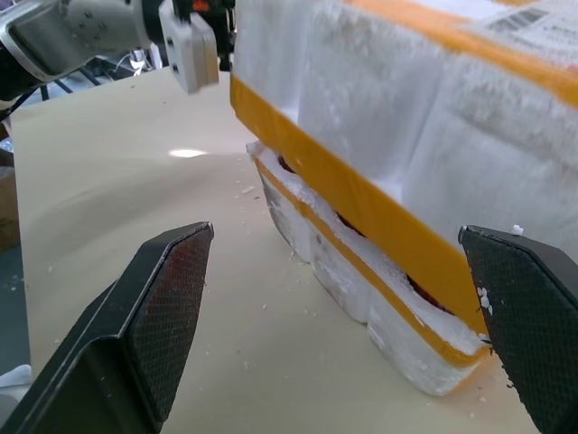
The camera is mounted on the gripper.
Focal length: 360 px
### Compute the depth of point (178, 368) in camera coordinates. Measure in cm. Leave out the unit.
7.5

### Is point (556, 391) nearer the camera than point (328, 252), or is it the reverse?
point (556, 391)

### How far back from the lens is point (460, 367)? Measure in cm. Leave out the unit.
21.2

